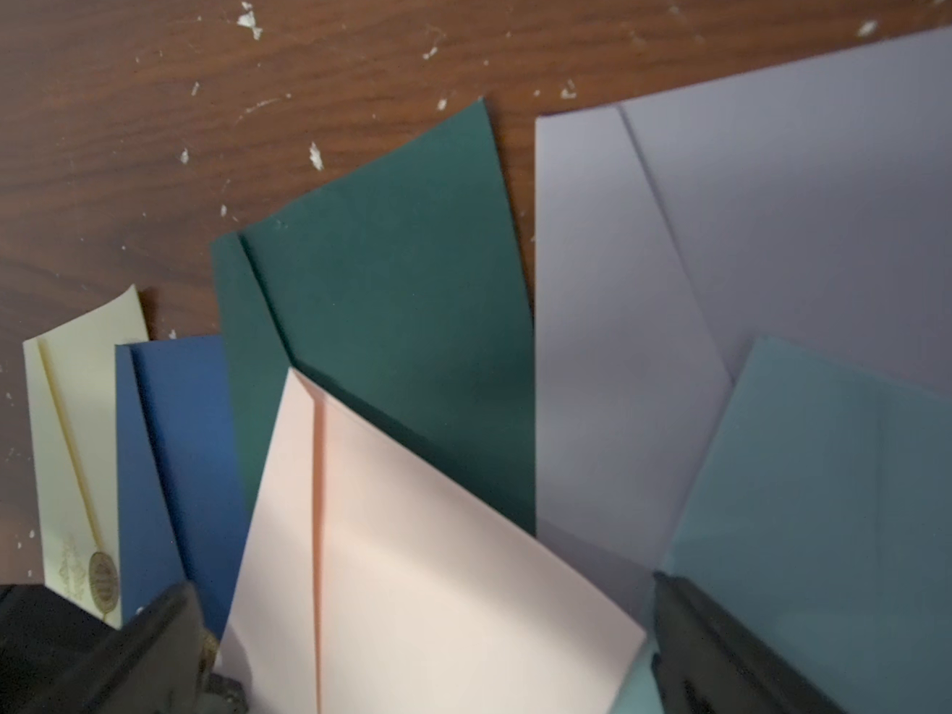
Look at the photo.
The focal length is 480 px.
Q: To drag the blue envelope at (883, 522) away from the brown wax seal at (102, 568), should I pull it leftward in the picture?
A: no
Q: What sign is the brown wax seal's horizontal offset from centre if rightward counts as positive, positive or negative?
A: negative
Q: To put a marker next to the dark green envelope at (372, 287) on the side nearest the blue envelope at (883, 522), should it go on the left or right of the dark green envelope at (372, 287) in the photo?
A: right
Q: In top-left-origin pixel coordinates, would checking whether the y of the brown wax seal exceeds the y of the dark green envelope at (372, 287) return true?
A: yes
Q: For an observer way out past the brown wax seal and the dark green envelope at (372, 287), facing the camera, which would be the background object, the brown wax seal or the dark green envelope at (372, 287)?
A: the dark green envelope
